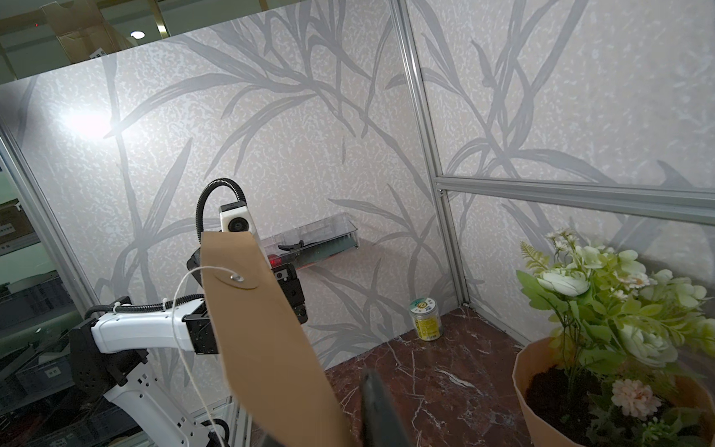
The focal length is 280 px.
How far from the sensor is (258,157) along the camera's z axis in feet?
2.491

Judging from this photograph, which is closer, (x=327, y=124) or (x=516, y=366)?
(x=516, y=366)

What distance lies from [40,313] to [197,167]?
179.9cm

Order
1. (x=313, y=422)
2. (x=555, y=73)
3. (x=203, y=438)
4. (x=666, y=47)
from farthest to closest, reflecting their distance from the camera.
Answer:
(x=203, y=438)
(x=555, y=73)
(x=666, y=47)
(x=313, y=422)

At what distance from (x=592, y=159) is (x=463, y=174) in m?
0.324

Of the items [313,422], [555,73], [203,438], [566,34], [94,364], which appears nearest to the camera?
[313,422]

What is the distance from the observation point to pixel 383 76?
820mm

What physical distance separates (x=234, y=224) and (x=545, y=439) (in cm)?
47.7

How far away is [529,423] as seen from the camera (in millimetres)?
433

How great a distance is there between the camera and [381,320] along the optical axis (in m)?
0.952

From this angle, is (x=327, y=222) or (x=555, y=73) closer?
(x=555, y=73)

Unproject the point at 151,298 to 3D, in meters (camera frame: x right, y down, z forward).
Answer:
(-0.576, 0.193, 0.742)

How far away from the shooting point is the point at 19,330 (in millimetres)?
1535

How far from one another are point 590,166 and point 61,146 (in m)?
1.110

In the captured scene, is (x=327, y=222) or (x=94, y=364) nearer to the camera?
(x=94, y=364)

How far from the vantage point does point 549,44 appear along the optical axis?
1.608 ft

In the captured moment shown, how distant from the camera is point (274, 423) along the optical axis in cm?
6.9

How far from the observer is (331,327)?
35.73 inches

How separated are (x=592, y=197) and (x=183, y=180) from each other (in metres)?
0.864

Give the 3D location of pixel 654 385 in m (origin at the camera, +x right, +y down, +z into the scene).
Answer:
(0.372, 0.189, 0.397)

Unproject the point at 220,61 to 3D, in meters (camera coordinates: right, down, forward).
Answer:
(-0.354, -0.388, 0.692)

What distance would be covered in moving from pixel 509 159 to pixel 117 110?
928mm

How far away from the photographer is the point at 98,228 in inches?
26.62
